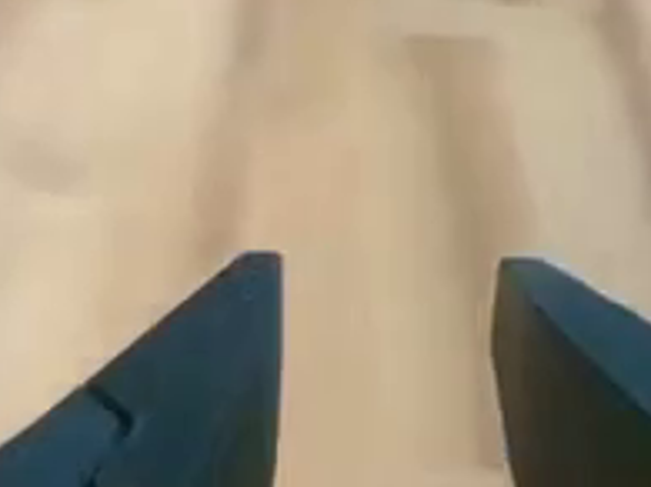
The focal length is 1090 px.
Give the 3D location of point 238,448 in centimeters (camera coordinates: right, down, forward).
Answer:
(-0.6, 1.4, 7.6)

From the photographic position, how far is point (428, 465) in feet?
0.908

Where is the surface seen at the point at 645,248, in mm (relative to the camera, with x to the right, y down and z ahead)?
(99, 1, 339)

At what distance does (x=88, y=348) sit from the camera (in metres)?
0.297

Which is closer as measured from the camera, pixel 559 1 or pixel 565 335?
pixel 565 335

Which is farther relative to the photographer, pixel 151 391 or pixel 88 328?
pixel 88 328

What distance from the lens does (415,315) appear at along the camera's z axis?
31.4 cm

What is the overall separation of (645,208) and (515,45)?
9.9 cm

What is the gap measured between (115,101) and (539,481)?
30.6 centimetres

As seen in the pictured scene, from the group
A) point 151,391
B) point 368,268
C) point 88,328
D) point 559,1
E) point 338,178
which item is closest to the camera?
point 151,391

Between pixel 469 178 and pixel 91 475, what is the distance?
0.997 ft

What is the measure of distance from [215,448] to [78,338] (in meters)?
0.240

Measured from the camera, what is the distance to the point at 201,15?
427mm

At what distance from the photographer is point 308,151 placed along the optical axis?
0.365 m

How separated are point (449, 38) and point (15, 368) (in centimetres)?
21.8

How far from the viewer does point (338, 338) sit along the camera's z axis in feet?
1.002

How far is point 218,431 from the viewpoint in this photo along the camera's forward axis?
7.0 cm

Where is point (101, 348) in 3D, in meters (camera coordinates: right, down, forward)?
(-0.060, 0.028, 0.298)

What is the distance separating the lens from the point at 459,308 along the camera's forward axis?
0.317 metres

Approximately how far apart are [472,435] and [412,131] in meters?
0.127

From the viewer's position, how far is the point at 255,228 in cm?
33.6

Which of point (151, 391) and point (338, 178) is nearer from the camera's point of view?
point (151, 391)

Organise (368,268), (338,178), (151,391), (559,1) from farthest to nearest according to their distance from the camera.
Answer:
(559,1) → (338,178) → (368,268) → (151,391)
